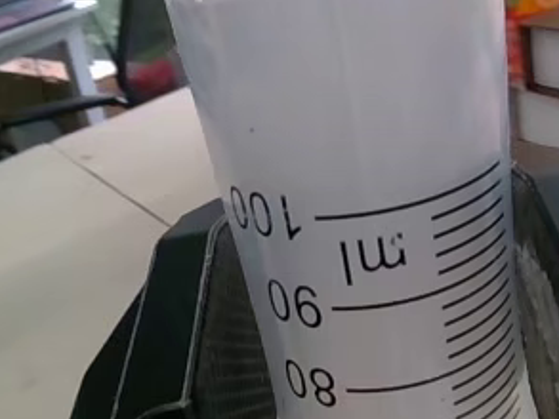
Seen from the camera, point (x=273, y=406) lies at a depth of 8.9 cm.
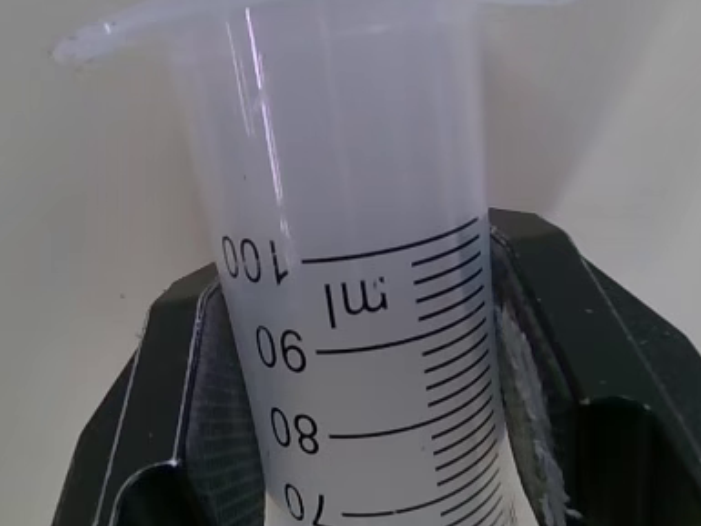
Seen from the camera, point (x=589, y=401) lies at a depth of 6.4 cm.
